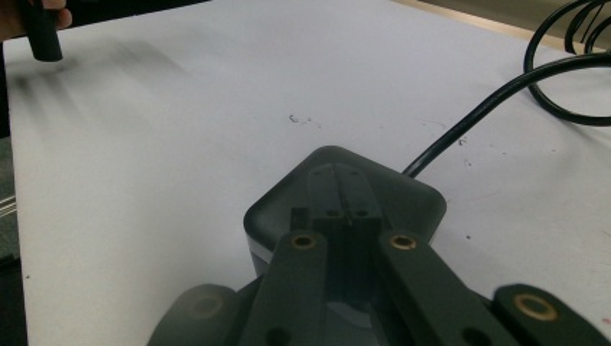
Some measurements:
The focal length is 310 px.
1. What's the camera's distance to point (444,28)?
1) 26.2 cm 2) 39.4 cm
2
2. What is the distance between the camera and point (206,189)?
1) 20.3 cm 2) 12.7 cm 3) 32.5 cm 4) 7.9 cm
1
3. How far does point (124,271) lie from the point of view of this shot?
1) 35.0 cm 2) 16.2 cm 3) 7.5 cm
2
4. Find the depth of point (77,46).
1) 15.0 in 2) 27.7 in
1
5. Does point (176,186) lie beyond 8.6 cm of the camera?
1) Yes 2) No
1
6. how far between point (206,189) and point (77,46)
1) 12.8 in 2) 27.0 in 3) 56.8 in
1
